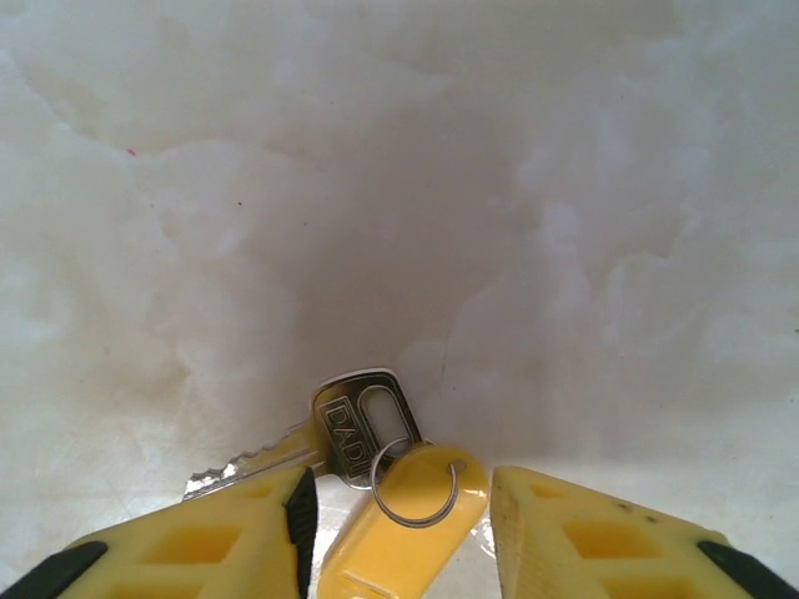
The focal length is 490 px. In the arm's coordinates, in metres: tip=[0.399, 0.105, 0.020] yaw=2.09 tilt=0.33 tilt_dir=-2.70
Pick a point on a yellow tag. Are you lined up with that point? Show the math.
Yellow tag: at (400, 530)
Where the gripper would land: (401, 467)
Offset right in the picture ≈ -0.001 m
Offset up in the picture ≈ -0.013 m
Picture right, in the arm's axes = (cos(yaw), sin(yaw)) = (cos(2.09), sin(2.09)) = (-0.496, 0.868)
Picture up, in the arm's axes = (-sin(yaw), cos(yaw)) = (-0.868, -0.496)
Move = offset right × picture right + offset up × picture up = -0.001 × (-0.496, 0.868) + (-0.013) × (-0.868, -0.496) = (0.012, 0.006) m
Target = tip + move = (0.399, 0.105) + (0.012, 0.006) = (0.411, 0.111) m
Distance to move = √(0.012² + 0.006²) = 0.013 m
Lined up (within 0.02 m)? 0.013 < 0.02, so yes
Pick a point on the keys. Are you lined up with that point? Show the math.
Keys: at (360, 418)
Where the gripper would land: (401, 467)
Offset right in the picture ≈ -0.009 m
Offset up in the picture ≈ 0.011 m
Picture right, in the arm's axes = (cos(yaw), sin(yaw)) = (cos(2.09), sin(2.09)) = (-0.496, 0.868)
Picture up, in the arm's axes = (-sin(yaw), cos(yaw)) = (-0.868, -0.496)
Move = offset right × picture right + offset up × picture up = -0.009 × (-0.496, 0.868) + 0.011 × (-0.868, -0.496) = (-0.005, -0.013) m
Target = tip + move = (0.399, 0.105) + (-0.005, -0.013) = (0.394, 0.092) m
Distance to move = √((-0.005)² + (-0.013)²) = 0.014 m
Lined up (within 0.02 m)? 0.014 < 0.02, so yes
